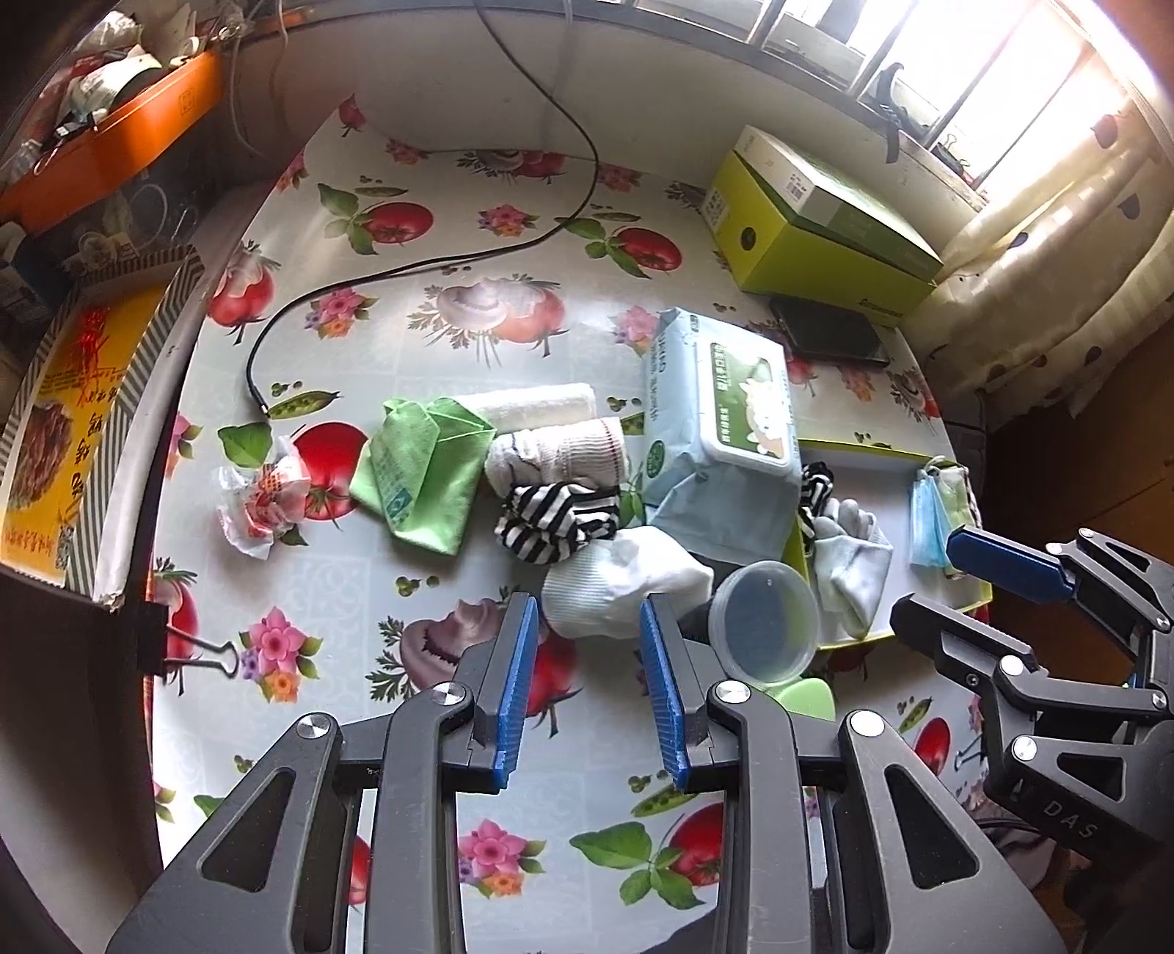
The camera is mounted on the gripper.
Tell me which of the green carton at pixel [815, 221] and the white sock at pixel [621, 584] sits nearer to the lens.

The white sock, by the look of it.

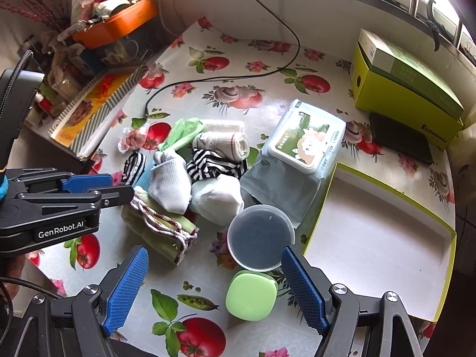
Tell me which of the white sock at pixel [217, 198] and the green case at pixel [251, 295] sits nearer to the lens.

The green case, by the look of it.

